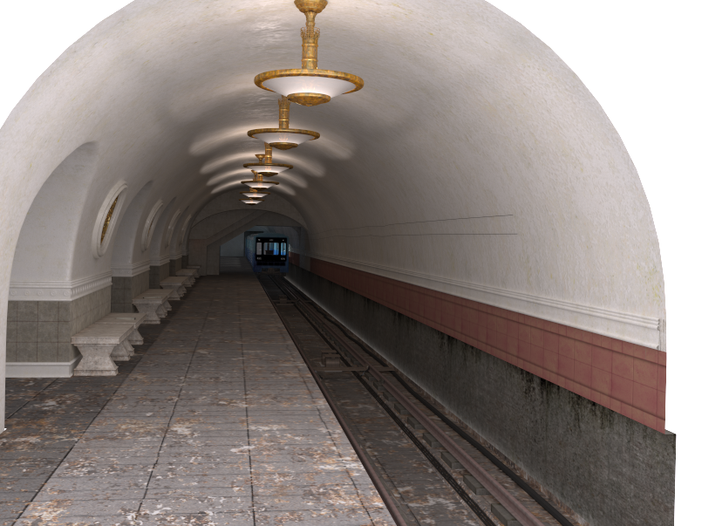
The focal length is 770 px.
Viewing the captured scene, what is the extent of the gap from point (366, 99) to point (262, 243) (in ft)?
120

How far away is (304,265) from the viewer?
38493mm

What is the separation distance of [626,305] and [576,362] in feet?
3.99

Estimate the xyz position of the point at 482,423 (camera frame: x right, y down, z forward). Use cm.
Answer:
(191, 232, 1131)

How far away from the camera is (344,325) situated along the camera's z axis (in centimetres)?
2489

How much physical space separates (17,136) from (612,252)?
17.2ft

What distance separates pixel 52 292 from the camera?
9.80 meters

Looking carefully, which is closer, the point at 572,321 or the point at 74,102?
the point at 74,102

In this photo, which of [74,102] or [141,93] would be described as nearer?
[74,102]

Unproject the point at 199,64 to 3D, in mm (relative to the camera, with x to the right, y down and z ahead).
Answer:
(-1706, -2226, 8617)

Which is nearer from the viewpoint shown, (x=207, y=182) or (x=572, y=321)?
(x=572, y=321)

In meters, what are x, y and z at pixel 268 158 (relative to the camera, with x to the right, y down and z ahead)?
(-1.66, -2.09, 15.40)

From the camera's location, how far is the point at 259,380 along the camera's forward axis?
32.6ft

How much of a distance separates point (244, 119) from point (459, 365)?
225 inches

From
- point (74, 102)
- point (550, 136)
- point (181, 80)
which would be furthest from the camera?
point (181, 80)

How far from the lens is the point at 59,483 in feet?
18.7

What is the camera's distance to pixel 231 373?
10.4 m

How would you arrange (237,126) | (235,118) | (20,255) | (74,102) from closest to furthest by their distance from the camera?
1. (74,102)
2. (20,255)
3. (235,118)
4. (237,126)

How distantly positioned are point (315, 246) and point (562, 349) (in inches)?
999

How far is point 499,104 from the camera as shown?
786 centimetres

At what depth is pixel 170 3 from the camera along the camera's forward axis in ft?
20.2

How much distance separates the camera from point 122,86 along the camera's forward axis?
7.60 m

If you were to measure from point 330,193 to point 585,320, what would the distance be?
14.9 m
